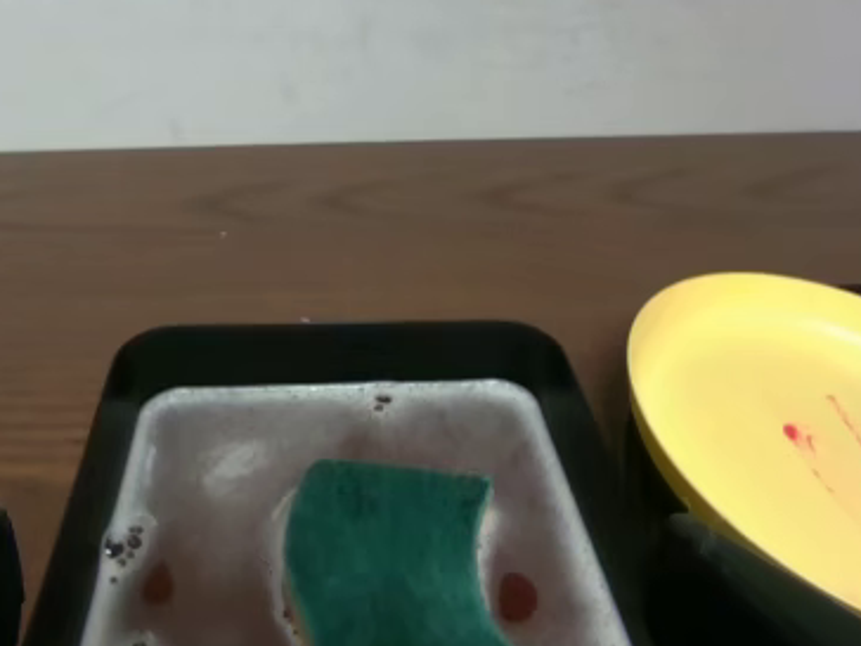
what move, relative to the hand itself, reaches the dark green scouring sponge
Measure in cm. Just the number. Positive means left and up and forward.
(-1.6, -11.9, +10.4)
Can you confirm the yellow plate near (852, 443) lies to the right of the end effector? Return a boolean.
True
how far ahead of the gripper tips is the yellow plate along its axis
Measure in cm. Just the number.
17.9
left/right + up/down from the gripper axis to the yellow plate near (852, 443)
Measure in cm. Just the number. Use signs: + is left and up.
(-21.1, -12.3)
